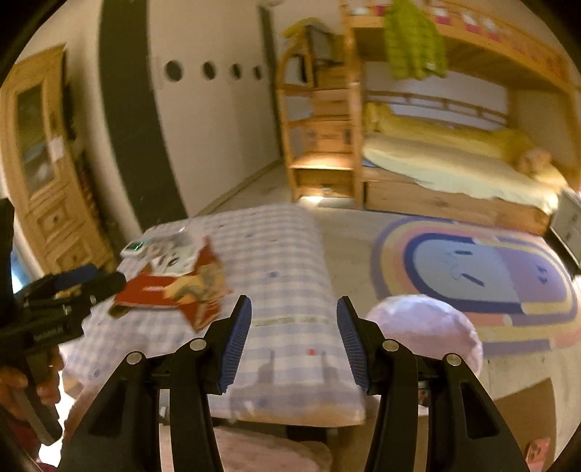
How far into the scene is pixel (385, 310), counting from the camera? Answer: ~16.8 inches.
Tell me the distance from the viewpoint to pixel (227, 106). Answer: ~60.8 inches.
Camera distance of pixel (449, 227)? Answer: ~43.0 inches.
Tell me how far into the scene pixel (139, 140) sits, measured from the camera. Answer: ~37.0 inches.
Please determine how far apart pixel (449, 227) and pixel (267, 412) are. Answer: ~53.2 inches.
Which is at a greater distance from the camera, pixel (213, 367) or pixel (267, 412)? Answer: Pixel (267, 412).
